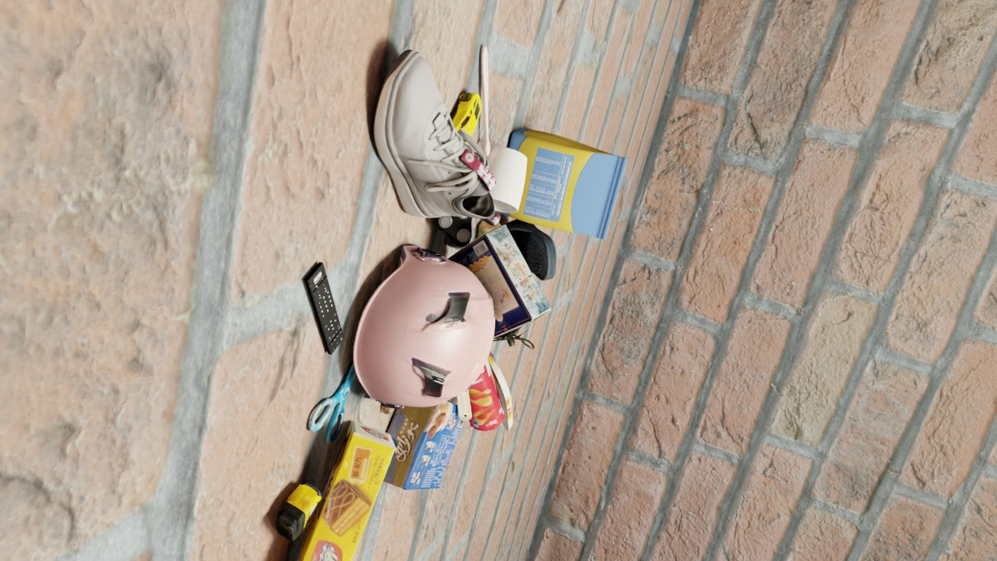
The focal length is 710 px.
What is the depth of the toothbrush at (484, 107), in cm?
108.0
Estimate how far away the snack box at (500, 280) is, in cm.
108.1
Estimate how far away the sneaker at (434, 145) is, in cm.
85.9
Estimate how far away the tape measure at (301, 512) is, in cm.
90.5
